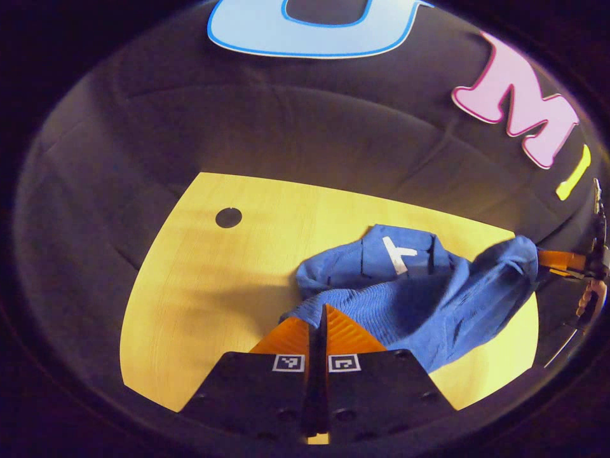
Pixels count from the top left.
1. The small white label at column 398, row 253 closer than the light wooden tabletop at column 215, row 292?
Nope
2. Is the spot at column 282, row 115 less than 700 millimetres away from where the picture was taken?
Yep
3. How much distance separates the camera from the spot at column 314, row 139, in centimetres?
32.6 centimetres
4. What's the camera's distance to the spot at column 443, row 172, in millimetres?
331 millimetres
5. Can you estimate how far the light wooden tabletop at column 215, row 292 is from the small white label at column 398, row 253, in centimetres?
35.1 centimetres
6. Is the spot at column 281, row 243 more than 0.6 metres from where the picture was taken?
Nope
